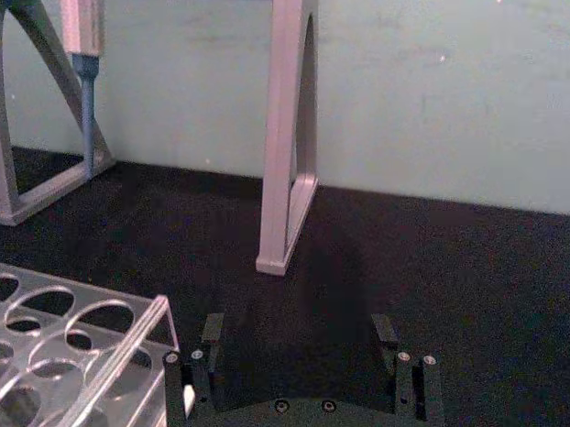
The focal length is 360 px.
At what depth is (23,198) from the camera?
1.259 feet

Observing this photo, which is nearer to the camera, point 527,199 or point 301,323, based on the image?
point 301,323

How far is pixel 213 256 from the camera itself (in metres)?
0.331

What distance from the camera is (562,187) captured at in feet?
1.287

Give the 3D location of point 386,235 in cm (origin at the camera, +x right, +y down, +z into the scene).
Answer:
(10.2, 2.2, 36.4)

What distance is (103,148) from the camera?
474 millimetres

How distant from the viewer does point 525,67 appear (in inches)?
13.65

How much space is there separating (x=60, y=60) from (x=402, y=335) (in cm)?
43.5

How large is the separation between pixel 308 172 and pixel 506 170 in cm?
21.8

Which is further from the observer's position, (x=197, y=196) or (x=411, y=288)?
(x=197, y=196)

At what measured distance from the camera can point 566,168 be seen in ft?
1.255

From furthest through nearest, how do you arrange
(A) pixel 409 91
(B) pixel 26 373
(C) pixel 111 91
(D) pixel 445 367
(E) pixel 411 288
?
1. (C) pixel 111 91
2. (A) pixel 409 91
3. (E) pixel 411 288
4. (D) pixel 445 367
5. (B) pixel 26 373

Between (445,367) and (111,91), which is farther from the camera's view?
(111,91)

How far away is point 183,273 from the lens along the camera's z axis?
311 millimetres

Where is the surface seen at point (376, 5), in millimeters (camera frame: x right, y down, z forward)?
(89, -204, 349)

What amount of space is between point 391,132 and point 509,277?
0.620ft

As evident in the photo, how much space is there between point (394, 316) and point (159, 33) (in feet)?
1.285

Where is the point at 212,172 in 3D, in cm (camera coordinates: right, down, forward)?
(-9.7, -5.4, 47.9)

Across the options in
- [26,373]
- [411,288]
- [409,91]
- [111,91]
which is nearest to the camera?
[26,373]

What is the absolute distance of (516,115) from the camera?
0.369 m

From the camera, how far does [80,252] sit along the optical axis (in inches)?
13.08

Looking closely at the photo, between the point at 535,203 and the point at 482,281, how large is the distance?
0.167 meters

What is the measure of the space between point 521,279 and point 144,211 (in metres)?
0.374
